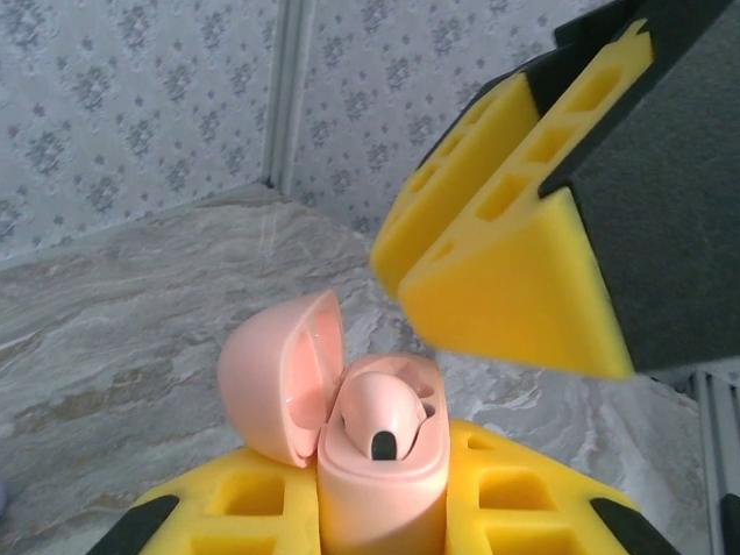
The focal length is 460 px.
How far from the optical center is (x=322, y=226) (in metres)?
0.71

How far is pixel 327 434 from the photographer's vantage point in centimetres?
7.0

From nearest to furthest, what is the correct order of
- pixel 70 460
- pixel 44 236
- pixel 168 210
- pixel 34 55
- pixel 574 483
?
pixel 574 483 → pixel 70 460 → pixel 34 55 → pixel 44 236 → pixel 168 210

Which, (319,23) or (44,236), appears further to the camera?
(319,23)

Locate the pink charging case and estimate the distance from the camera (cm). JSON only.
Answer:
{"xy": [384, 493], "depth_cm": 6.1}

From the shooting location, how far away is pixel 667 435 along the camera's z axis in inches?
19.13

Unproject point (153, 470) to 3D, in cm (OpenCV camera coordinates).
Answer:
(-16.2, 14.4, 33.8)

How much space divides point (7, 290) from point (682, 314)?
1.850 feet

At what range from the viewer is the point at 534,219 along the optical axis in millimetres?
66

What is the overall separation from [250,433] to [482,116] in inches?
3.60

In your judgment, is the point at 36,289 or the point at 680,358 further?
the point at 36,289

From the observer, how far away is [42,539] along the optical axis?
28.8 centimetres

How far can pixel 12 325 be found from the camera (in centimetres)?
42.1

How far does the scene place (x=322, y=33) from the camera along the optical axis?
27.73 inches

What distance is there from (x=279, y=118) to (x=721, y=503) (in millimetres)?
776

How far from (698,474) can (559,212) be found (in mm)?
534

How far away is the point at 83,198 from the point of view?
56.0 cm

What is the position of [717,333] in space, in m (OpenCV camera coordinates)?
(0.057, 0.009, 0.073)
